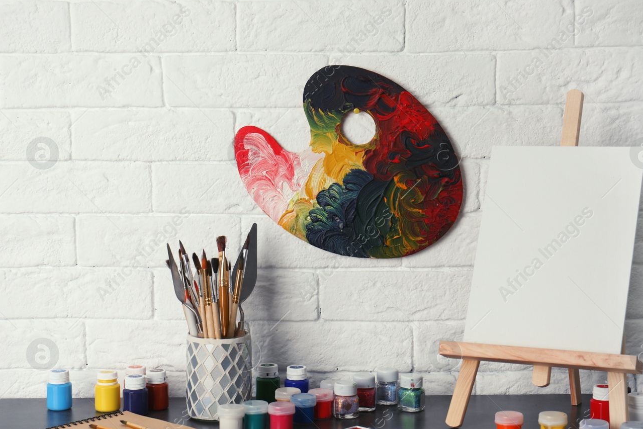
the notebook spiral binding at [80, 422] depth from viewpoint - 50 in
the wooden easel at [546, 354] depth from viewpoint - 49 in
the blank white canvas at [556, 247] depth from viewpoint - 51 in
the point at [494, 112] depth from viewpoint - 56 in
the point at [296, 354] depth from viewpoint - 57 in
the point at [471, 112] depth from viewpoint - 56 in
